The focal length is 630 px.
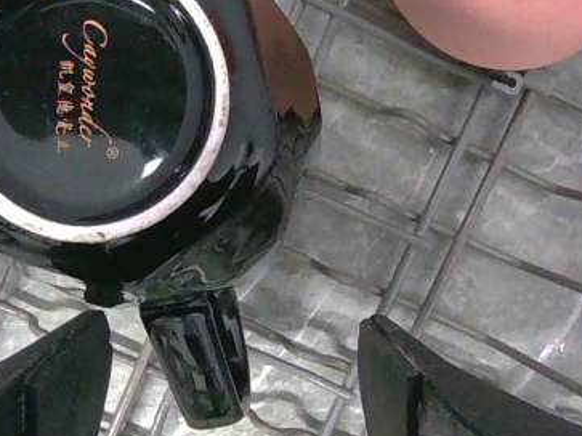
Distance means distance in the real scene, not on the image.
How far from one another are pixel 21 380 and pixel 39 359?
10mm

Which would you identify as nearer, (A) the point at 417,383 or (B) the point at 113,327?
(A) the point at 417,383

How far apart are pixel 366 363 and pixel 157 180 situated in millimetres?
72

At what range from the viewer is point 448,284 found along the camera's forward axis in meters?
0.231

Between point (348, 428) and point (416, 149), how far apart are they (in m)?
0.104

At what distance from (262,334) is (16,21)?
0.497 feet

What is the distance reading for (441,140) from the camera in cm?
22.7

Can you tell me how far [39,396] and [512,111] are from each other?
189mm

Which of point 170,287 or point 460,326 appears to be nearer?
point 170,287

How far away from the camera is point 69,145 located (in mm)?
99

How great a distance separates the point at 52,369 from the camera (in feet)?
0.329

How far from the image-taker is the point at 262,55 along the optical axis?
0.103 m

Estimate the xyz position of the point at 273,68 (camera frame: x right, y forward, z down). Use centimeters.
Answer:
(-0.3, 10.7, -2.5)

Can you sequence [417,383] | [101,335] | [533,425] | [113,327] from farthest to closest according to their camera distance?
[113,327] → [101,335] → [417,383] → [533,425]

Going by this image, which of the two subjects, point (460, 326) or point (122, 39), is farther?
point (460, 326)

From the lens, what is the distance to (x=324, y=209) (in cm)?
22.6

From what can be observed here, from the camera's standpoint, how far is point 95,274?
104 mm

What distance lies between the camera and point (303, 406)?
0.752ft

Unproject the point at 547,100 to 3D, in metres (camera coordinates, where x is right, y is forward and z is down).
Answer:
(0.091, 0.230, -0.042)

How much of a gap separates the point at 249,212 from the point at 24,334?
6.03 inches

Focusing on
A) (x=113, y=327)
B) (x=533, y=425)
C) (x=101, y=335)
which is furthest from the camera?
(x=113, y=327)

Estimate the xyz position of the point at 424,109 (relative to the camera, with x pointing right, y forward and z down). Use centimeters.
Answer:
(4.6, 22.6, -3.8)

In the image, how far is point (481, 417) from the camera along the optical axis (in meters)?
0.084
